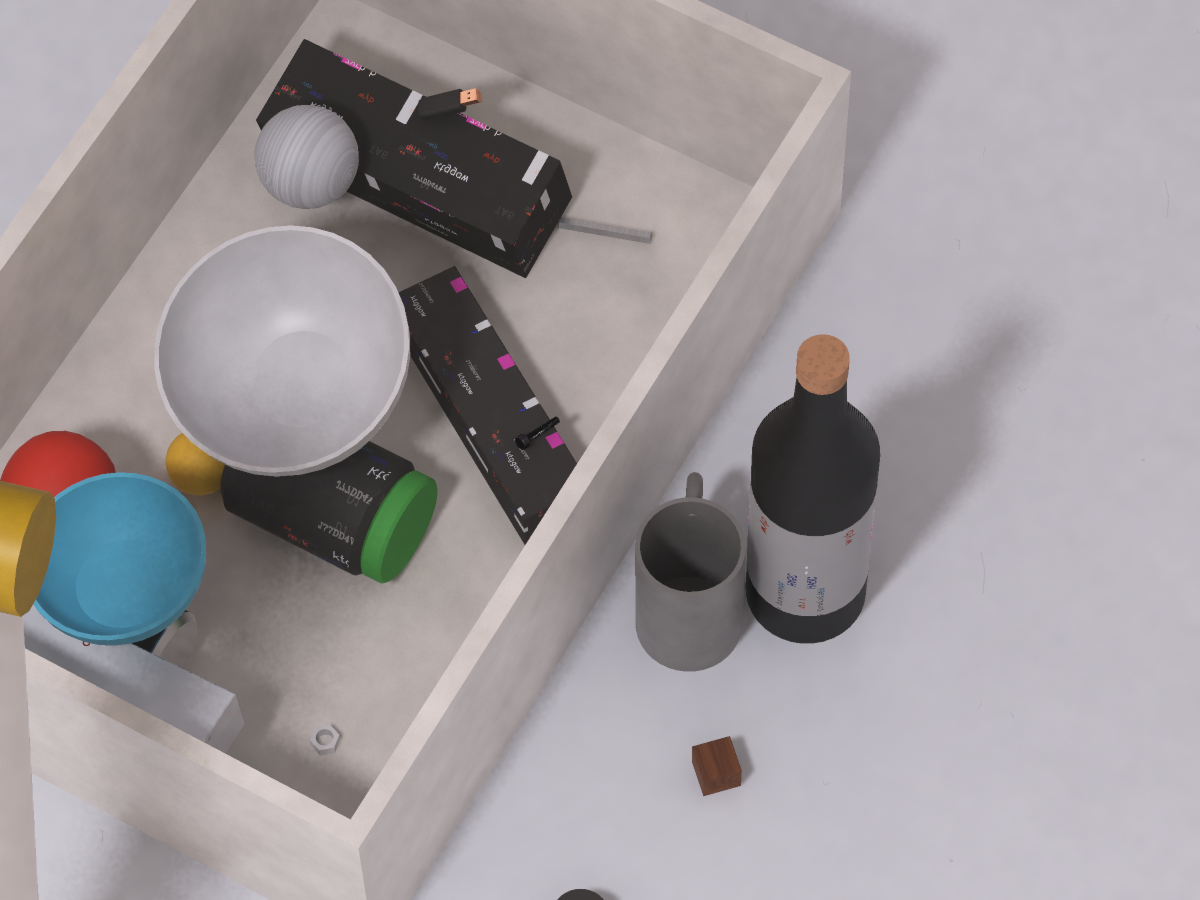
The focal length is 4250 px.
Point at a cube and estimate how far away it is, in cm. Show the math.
Position in the image: (716, 766)
Edges: (709, 742), (723, 790)
Size in pixels = sqrt((723 - 709)**2 + (790 - 742)**2) = 50 px
True size ~ 3.1 cm
Distance = focal length * true size / size in pixels = 4250 * 3.1 / 50 = 263.5 cm
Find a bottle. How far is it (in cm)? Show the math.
Position in the image: (812, 503)
Edges: (750, 484), (876, 493)
Size in pixels = sqrt((876 - 750)**2 + (493 - 484)**2) = 126 px
True size ~ 7.5 cm
Distance = focal length * true size / size in pixels = 4250 * 7.5 / 126 = 253.0 cm
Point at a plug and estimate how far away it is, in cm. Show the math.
Position in the image: (447, 103)
Edges: (418, 111), (481, 95)
Size in pixels = sqrt((481 - 418)**2 + (111 - 95)**2) = 65 px
True size ~ 4.4 cm
Distance = focal length * true size / size in pixels = 4250 * 4.4 / 65 = 287.7 cm
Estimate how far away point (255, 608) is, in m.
2.67
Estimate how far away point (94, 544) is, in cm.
258.2
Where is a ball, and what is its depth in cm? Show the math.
Position in the image: (306, 156)
Edges: (255, 157), (358, 157)
Size in pixels = 358 - 255 = 103 px
True size ~ 6.5 cm
Distance = focal length * true size / size in pixels = 4250 * 6.5 / 103 = 268.2 cm
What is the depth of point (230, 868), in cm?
257.5
